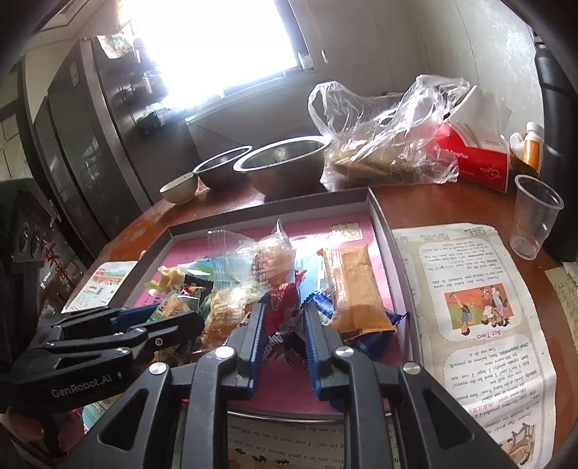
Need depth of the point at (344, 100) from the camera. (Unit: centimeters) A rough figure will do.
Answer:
28 centimeters
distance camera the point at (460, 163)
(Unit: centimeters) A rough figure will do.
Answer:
25 centimeters
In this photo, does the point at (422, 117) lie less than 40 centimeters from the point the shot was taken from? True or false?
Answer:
true
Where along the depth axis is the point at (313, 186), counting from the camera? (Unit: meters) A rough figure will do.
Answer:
0.36 meters
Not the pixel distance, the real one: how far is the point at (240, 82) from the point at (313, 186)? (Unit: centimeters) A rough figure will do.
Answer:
123 centimeters
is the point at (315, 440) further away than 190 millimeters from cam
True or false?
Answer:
false
